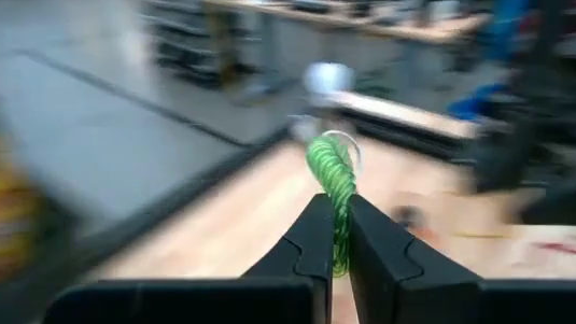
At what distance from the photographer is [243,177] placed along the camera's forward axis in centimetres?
59.0

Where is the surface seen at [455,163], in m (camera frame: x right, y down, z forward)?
(0.298, 0.002, 0.601)

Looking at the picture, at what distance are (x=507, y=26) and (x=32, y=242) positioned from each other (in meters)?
3.668

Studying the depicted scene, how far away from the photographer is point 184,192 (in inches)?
20.91

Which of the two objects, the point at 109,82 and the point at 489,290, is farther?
the point at 109,82

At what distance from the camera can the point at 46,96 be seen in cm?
292.0

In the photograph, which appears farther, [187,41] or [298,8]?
[187,41]

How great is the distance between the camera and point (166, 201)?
0.513 metres

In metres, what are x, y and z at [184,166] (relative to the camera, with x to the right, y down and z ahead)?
(-0.612, 0.025, 2.111)

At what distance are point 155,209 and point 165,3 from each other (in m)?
2.850

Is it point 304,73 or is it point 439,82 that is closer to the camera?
point 439,82

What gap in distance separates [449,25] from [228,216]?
1.775 metres

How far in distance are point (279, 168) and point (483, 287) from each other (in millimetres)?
576

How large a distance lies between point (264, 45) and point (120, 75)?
1.450 m

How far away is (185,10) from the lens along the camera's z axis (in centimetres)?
274.3

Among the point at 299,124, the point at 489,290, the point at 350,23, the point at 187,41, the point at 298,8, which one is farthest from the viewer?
the point at 187,41

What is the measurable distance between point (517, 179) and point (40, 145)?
2.691 metres

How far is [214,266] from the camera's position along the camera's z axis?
43.6 centimetres

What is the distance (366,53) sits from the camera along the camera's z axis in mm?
3384

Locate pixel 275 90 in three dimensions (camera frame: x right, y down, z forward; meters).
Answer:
(-0.109, -0.616, 3.019)

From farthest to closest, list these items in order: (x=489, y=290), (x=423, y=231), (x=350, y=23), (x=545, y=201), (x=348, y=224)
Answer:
(x=350, y=23) > (x=423, y=231) > (x=545, y=201) > (x=348, y=224) > (x=489, y=290)

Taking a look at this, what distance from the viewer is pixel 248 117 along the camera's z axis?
2.590 meters

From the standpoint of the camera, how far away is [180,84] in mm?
3143
